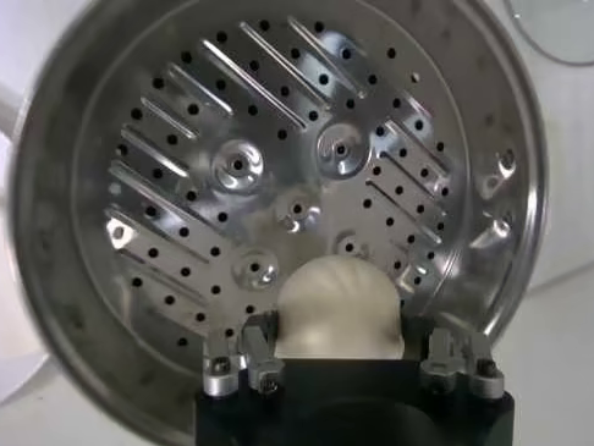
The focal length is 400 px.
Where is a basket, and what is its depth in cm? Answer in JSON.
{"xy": [280, 182], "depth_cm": 28.0}
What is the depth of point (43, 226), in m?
0.203
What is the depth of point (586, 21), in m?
0.497
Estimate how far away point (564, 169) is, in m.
0.548
